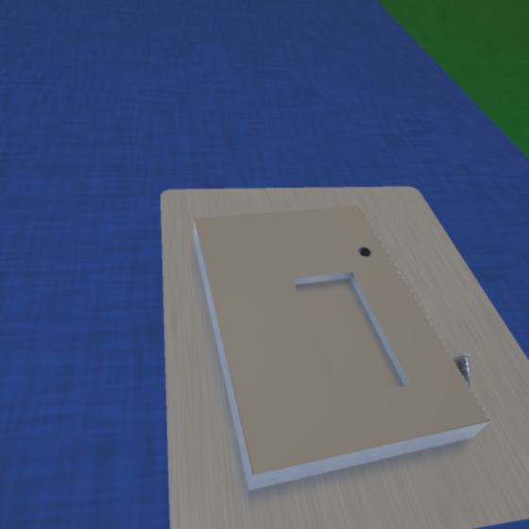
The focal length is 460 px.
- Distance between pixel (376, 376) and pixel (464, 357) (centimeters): 6.4
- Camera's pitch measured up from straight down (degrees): 44
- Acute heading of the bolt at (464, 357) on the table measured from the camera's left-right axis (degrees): 76
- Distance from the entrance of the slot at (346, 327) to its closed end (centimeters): 0.6
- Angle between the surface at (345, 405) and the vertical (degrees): 90
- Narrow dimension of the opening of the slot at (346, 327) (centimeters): 3.9
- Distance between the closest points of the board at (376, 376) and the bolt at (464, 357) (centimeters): 0.8
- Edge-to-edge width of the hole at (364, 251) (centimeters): 0.9
